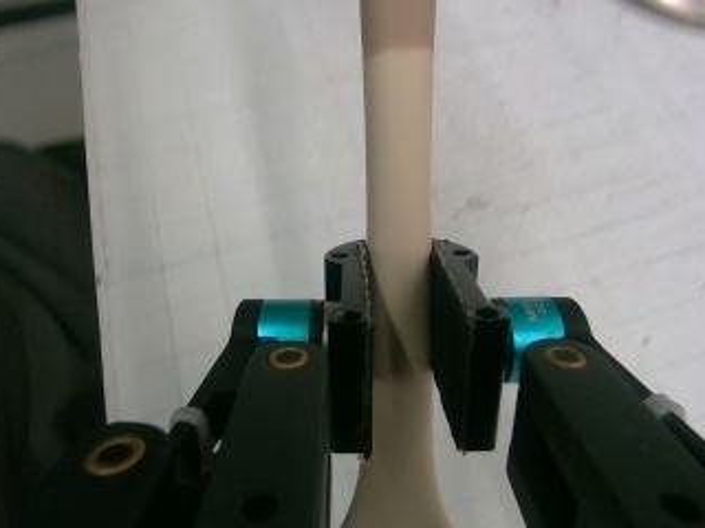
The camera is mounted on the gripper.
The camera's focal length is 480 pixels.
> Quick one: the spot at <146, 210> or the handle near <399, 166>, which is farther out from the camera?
spot at <146, 210>
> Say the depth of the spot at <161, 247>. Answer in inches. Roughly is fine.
8
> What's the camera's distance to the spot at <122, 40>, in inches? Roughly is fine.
10
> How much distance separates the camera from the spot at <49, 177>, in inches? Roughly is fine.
11
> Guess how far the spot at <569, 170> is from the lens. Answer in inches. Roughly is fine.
8
